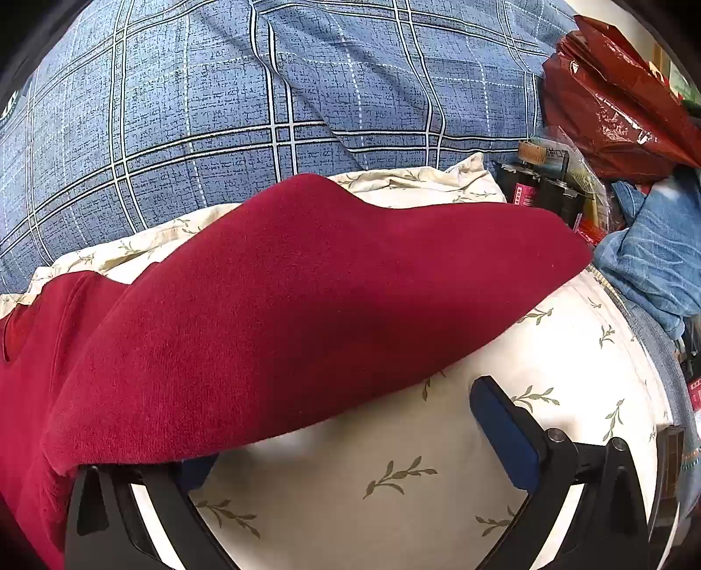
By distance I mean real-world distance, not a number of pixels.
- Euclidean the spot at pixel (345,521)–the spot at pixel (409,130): 0.28 meters
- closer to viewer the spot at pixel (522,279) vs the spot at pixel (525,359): The spot at pixel (525,359)
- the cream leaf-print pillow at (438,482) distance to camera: 0.08 meters
